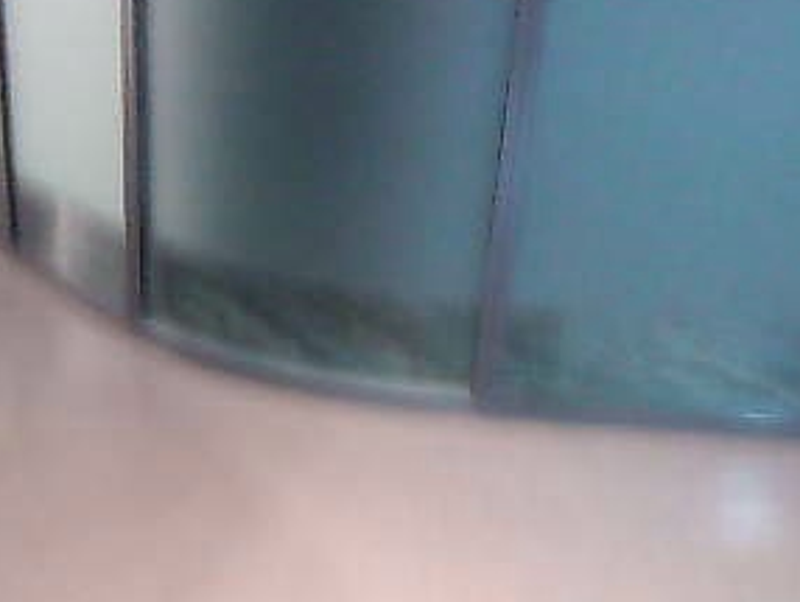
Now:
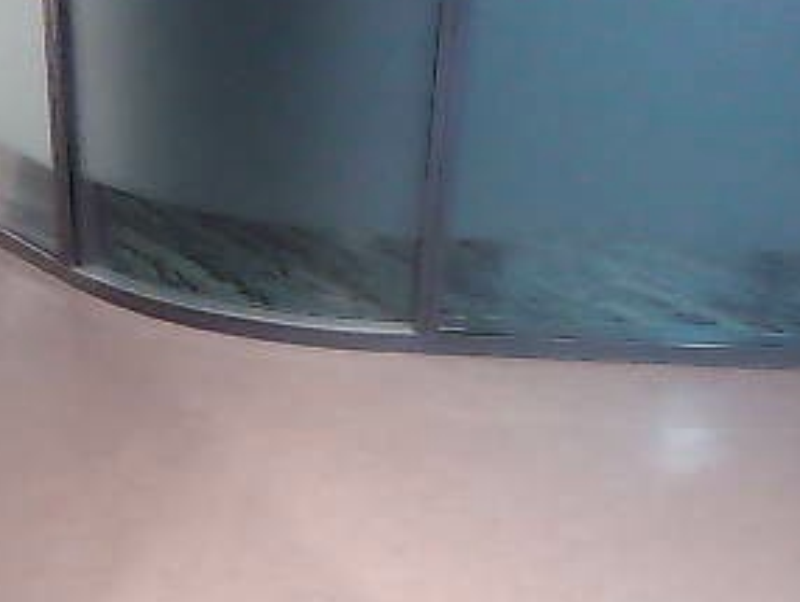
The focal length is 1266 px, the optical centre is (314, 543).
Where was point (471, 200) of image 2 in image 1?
[533, 268]
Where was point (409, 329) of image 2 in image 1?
[468, 392]
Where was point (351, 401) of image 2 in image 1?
[406, 463]
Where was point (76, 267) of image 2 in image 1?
[143, 319]
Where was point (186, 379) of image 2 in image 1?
[245, 434]
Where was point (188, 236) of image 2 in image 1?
[253, 293]
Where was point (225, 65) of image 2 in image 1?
[296, 131]
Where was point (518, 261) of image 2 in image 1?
[578, 329]
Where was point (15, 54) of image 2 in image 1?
[93, 112]
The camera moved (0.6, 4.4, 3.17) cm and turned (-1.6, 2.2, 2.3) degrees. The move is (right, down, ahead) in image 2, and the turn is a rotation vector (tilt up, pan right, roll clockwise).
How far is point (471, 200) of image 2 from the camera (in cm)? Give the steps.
Same point in image 1: (533, 268)
Lens distortion: small
Without the rotation = (533, 268) rotated by (1.6, -2.2, -2.3) degrees = (473, 225)
Disparity in y = 225 - 200 = 25 px
Pixels from centre = 225 - 543 = -318 px
Depth = (focal length * move down - pixels from centre * move ahead) / disparity = (1266 * 4.4 - (-318) * 3.17) / 25 = (5570.4 - (-1008.06)) / 25 = 6578.46 / 25 = 263.1 cm
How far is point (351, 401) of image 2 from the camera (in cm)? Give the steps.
Same point in image 1: (406, 463)
Lens distortion: small
Without the rotation = (406, 463) rotated by (1.6, -2.2, -2.3) degrees = (353, 425)
Disparity in y = 425 - 401 = 24 px
Pixels from centre = 425 - 543 = -118 px
Depth = (focal length * move down - pixels from centre * move ahead) / disparity = (1266 * 4.4 - (-118) * 3.17) / 24 = (5570.4 - (-374.06)) / 24 = 5944.46 / 24 = 247.7 cm
